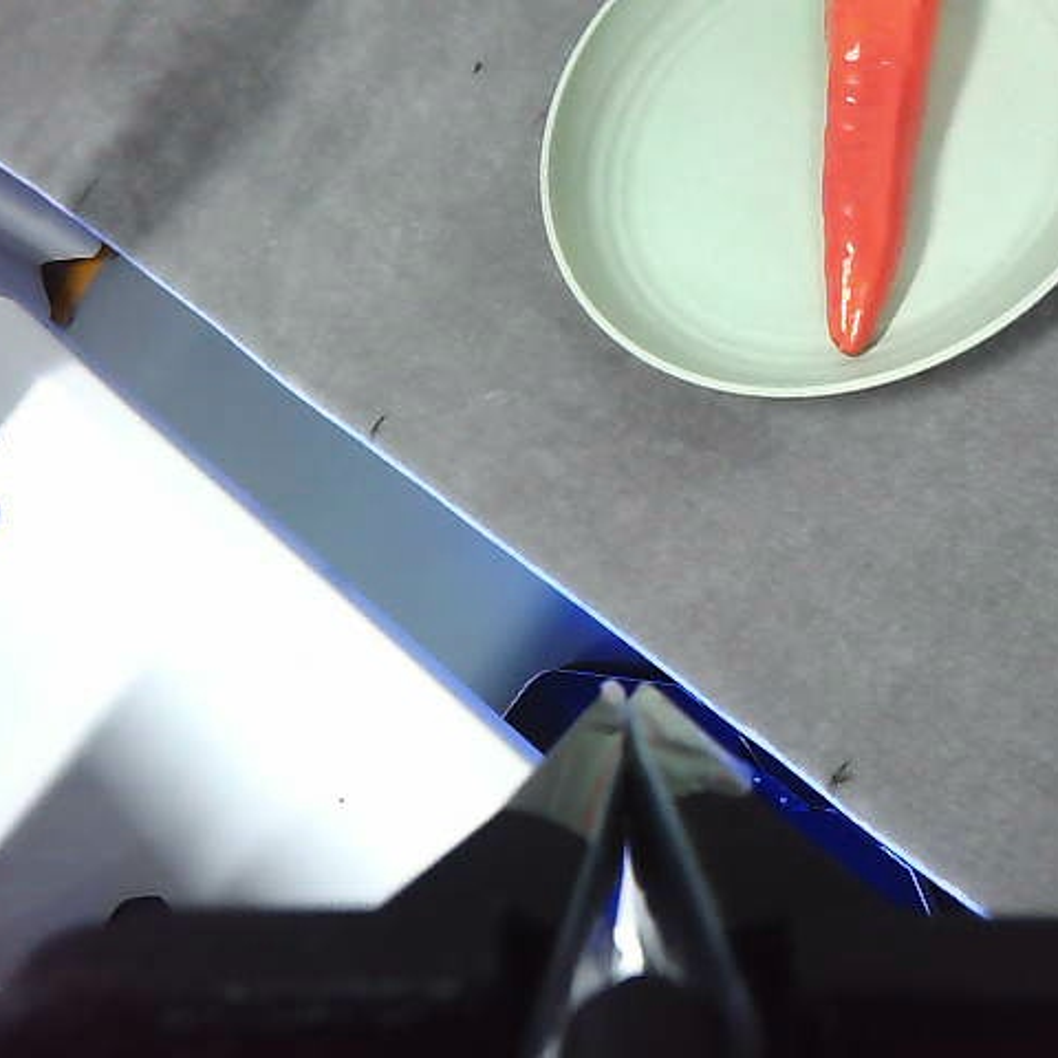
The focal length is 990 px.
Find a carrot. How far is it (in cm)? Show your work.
Location: (880, 38)
Edge pixels: (823, 175), (911, 177)
Apparent span = √((911 − 823)² + (177 − 175)²) = 88 px
Real span ≈ 2.8 cm
Depth = focal length × real span / apparent span = 990 × 2.8 / 88 = 31.5 cm
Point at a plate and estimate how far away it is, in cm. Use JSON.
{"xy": [684, 133], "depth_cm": 37.2}
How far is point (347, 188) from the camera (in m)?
0.42
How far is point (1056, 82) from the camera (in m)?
0.32
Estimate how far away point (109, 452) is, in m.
0.44
